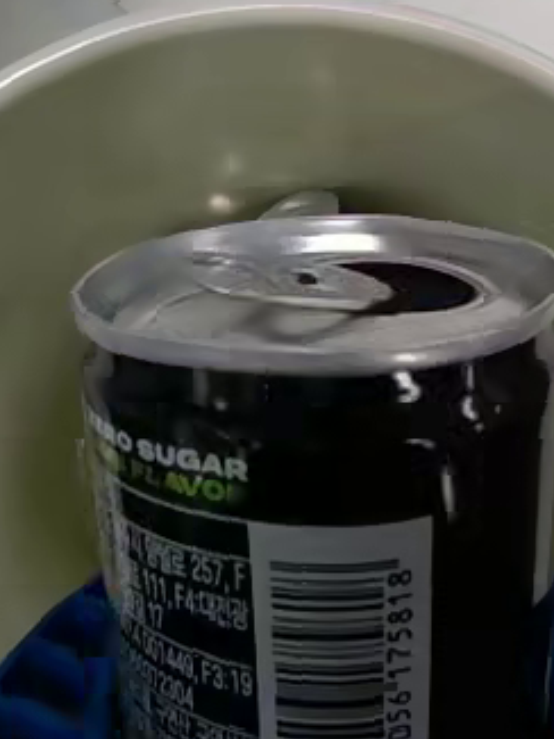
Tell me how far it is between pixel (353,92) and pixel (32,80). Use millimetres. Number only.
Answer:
70
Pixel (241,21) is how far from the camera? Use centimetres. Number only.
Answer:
16.9
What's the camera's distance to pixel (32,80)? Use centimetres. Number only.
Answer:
17.0
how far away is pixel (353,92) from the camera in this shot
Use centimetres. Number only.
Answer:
19.7
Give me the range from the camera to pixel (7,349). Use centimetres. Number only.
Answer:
25.3
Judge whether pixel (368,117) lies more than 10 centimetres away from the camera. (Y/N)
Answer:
Y
